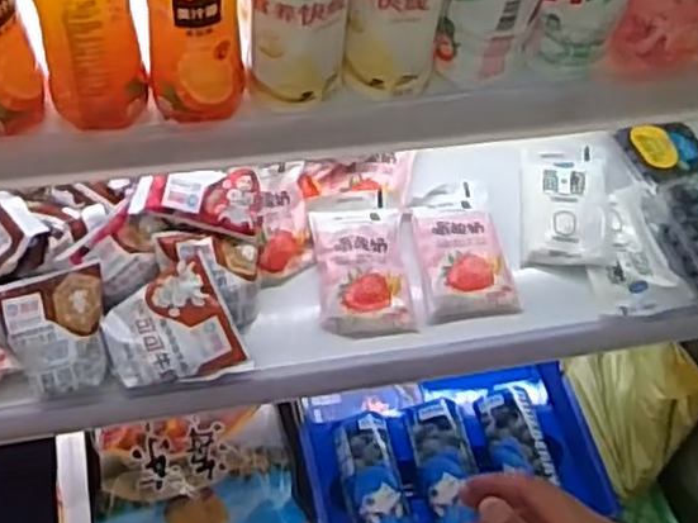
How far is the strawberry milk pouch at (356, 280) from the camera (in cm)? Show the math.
Edges: (354, 209), (369, 336)
True size: about 12.4 cm
Size in pixels = sqrt((369 - 354)^2 + (336 - 209)^2) = 128 px
Focal length: about 880 px
Distance from the camera = focal length * true size / size in pixels = 880 * 12.4 / 128 = 85.2 cm
